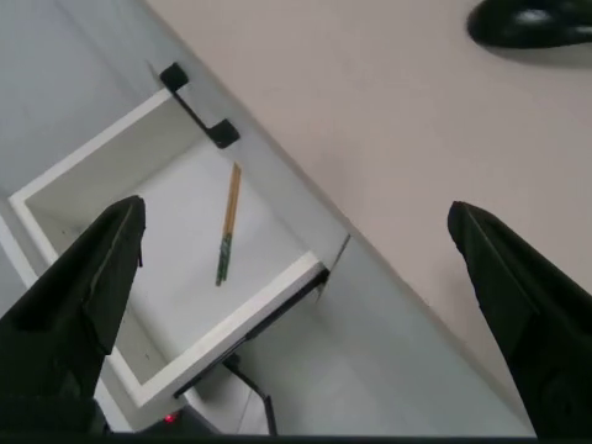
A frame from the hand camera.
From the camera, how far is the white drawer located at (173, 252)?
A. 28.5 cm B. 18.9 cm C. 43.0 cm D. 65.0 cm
D.
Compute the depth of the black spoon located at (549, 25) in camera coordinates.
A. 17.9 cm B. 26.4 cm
B.
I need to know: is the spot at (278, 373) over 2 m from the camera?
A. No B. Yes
A.
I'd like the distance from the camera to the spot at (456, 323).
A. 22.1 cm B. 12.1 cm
A.
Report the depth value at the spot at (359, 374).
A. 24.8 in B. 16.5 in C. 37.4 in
C.
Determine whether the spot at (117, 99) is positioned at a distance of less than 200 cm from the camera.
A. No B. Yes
B.
